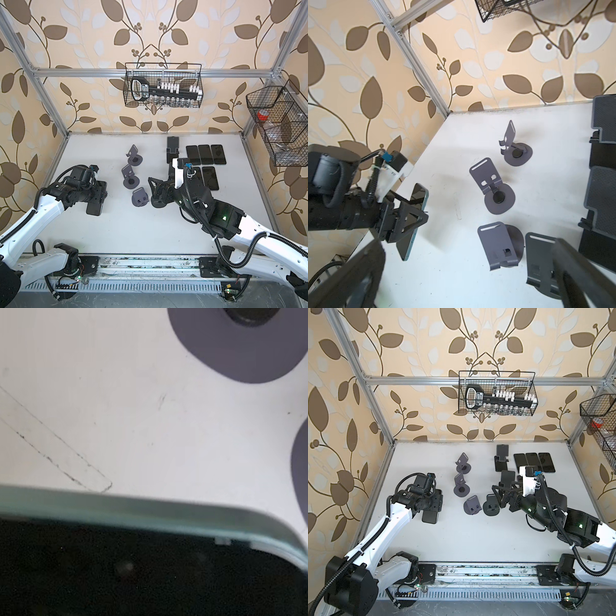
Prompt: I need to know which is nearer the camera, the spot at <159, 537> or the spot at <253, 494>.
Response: The spot at <159, 537>

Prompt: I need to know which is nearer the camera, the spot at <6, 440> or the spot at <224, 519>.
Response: The spot at <224, 519>

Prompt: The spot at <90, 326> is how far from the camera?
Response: Approximately 21.8 centimetres

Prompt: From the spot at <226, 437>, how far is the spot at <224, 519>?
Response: Approximately 17.2 centimetres

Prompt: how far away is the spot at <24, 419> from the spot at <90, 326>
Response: Approximately 5.7 centimetres

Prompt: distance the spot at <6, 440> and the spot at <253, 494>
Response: Approximately 13.3 centimetres

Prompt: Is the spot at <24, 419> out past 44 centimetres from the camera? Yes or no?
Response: No

